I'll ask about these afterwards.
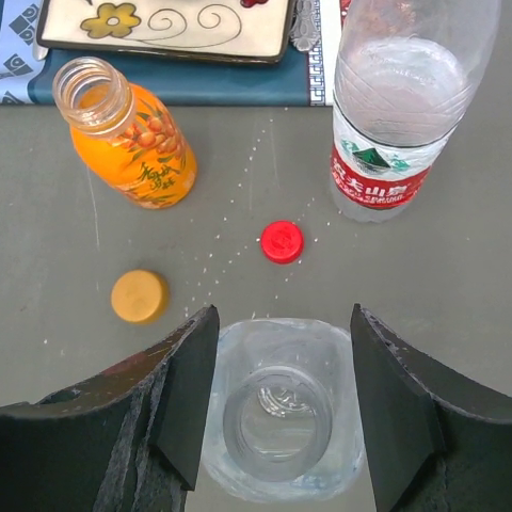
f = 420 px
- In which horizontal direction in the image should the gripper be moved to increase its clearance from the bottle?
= left
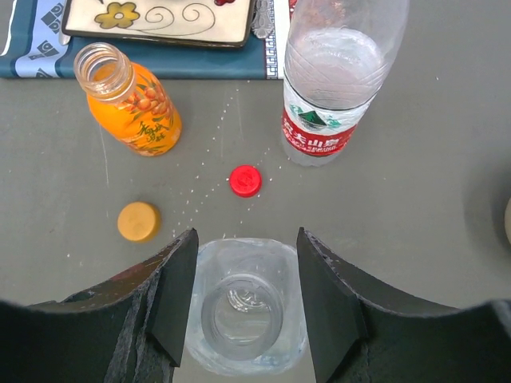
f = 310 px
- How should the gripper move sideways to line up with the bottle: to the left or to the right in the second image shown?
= right
